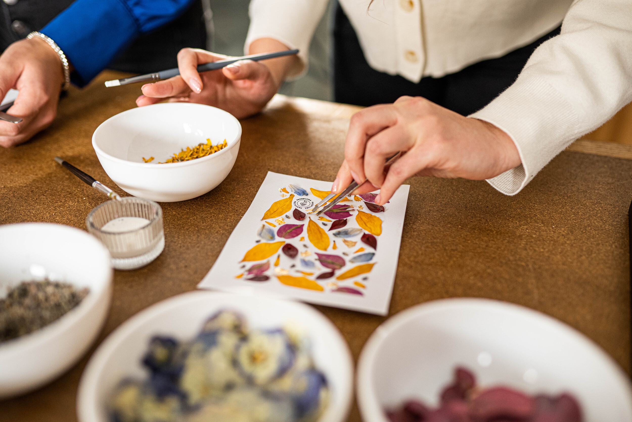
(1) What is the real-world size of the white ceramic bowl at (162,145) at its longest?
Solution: Approx. 129 mm.
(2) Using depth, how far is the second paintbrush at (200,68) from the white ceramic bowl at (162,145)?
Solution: Approx. 100 mm.
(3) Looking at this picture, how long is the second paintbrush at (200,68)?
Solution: Approx. 203 mm.
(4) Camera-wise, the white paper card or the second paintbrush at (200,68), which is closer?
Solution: The white paper card.
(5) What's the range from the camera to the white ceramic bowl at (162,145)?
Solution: Approx. 532 mm.
